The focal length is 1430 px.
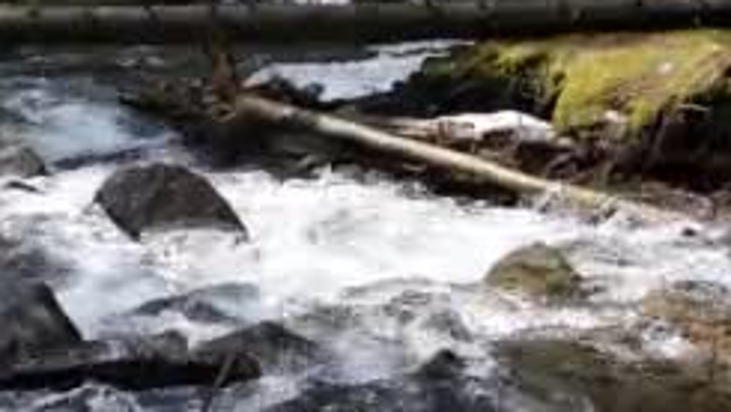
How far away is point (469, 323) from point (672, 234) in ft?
8.34

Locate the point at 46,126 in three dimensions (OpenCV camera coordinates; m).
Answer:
(-3.62, -0.90, 16.06)

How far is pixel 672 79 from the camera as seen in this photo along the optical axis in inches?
521

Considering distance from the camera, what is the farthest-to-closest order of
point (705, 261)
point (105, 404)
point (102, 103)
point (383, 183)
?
point (102, 103), point (383, 183), point (705, 261), point (105, 404)

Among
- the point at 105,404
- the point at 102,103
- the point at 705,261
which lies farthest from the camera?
the point at 102,103

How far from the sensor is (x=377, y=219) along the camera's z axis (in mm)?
12667

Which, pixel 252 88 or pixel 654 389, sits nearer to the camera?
pixel 654 389

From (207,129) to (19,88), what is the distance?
3.81 meters

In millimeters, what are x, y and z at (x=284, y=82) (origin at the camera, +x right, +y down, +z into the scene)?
(-901, -1379, 15938)

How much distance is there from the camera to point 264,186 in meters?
13.8

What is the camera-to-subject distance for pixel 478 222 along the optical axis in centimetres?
1255

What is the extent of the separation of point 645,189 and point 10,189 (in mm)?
5967

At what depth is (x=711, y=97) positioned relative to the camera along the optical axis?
12.9 metres

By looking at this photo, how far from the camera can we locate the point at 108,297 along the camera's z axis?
1080 centimetres

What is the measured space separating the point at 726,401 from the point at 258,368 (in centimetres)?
290

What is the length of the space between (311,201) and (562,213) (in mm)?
2309

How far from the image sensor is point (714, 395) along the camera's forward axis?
8988 mm

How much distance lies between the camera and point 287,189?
13709 millimetres

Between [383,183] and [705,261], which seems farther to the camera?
[383,183]

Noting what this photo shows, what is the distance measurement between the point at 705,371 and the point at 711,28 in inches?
315

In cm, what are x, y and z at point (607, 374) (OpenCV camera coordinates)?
(153, 107, 926)

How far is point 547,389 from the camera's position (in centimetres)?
902

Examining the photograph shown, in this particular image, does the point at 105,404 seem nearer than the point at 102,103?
Yes
